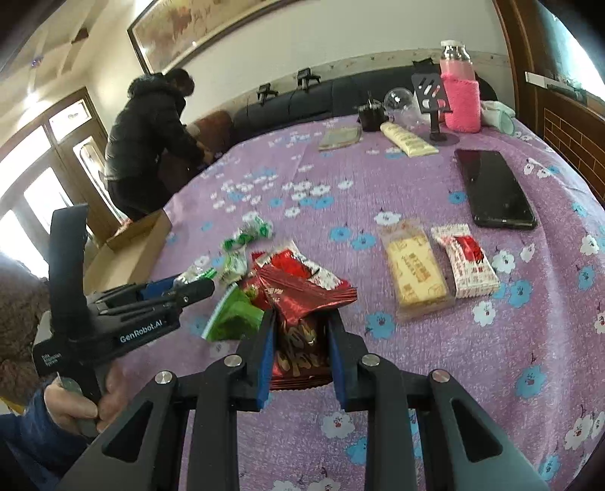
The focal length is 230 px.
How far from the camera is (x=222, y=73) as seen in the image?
141.9 centimetres

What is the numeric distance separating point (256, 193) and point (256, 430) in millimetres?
334

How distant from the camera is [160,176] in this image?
119.7cm

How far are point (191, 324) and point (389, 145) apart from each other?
0.397 meters

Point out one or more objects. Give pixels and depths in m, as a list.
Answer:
- black coat (148, 125): 0.837 m

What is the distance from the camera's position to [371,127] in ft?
1.405

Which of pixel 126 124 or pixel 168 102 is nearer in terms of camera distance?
pixel 126 124

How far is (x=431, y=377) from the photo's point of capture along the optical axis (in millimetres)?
63

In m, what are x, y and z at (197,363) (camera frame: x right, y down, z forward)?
(-0.092, 0.095, 0.174)

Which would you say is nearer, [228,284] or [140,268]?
[228,284]

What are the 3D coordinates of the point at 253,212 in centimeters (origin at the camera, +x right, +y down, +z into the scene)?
(-7.0, -6.2, 32.9)

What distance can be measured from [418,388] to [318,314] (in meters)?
0.058

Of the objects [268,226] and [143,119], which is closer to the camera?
[268,226]

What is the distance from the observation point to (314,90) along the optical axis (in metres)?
1.224

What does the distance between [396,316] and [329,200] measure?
0.582 ft

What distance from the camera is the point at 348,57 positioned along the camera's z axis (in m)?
1.133

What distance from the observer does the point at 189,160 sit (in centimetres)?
122.6

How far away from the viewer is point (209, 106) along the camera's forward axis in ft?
5.523
